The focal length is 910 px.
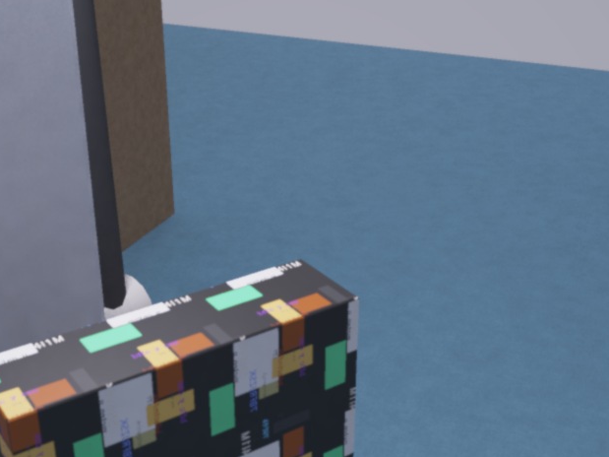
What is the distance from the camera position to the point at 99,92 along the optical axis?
61.7cm

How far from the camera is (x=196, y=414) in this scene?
0.423 m

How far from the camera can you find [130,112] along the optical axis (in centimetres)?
270.8

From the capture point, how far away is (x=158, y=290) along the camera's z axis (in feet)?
8.518

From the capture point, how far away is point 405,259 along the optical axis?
9.108ft

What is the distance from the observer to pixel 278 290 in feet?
1.519

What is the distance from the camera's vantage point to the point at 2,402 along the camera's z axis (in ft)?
1.233

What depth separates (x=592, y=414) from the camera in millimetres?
2090

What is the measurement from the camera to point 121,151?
2700mm

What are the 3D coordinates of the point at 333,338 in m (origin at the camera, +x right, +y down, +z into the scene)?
(0.014, 0.055, 0.457)

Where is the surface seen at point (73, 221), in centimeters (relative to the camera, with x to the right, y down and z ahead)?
(-14.4, -0.5, 56.3)

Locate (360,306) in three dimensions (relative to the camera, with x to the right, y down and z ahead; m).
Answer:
(0.155, 0.216, 2.519)
